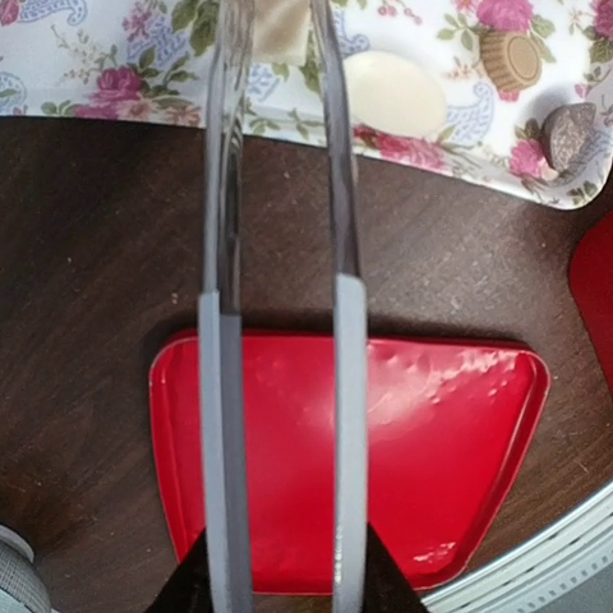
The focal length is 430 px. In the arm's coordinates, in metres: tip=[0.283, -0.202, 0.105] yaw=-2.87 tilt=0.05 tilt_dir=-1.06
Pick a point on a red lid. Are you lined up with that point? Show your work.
Red lid: at (455, 409)
Where the gripper would land: (291, 359)
Gap right in the image ≈ 0.080 m
Gap up in the image ≈ -0.029 m
Image right, in the arm's axes = (cos(yaw), sin(yaw)) = (cos(-2.87), sin(-2.87)) = (-0.963, -0.268)
Image up, in the arm's axes = (-sin(yaw), cos(yaw)) = (0.268, -0.963)
Move = gap right × image right + gap up × image up = 0.080 × (-0.963, -0.268) + (-0.029) × (0.268, -0.963) = (-0.085, 0.006) m
Target = tip + move = (0.283, -0.202) + (-0.085, 0.006) = (0.198, -0.196) m
Distance to move = √((-0.085)² + 0.006²) = 0.085 m
Lined up (within 0.02 m)? 0.085 ≥ 0.02, so no
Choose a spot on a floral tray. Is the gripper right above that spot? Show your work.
Floral tray: at (128, 60)
Where the gripper would land: (291, 359)
Gap right in the image ≈ -0.061 m
Gap up in the image ≈ 0.124 m
Image right, in the arm's axes = (cos(yaw), sin(yaw)) = (cos(-2.87), sin(-2.87)) = (-0.963, -0.268)
Image up, in the arm's axes = (-sin(yaw), cos(yaw)) = (0.268, -0.963)
Move = gap right × image right + gap up × image up = -0.061 × (-0.963, -0.268) + 0.124 × (0.268, -0.963) = (0.092, -0.103) m
Target = tip + move = (0.283, -0.202) + (0.092, -0.103) = (0.375, -0.305) m
Distance to move = √(0.092² + (-0.103)²) = 0.138 m
Lined up (within 0.02 m)? 0.138 ≥ 0.02, so no
